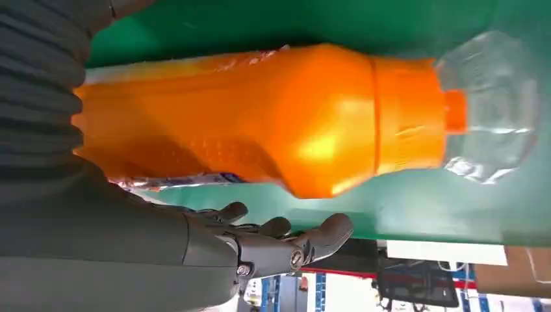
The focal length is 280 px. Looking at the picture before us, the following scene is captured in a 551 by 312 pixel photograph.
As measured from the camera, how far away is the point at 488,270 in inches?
27.42

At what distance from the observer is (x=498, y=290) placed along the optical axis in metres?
0.677

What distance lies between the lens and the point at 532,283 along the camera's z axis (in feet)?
2.101

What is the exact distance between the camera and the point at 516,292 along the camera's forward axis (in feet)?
2.147
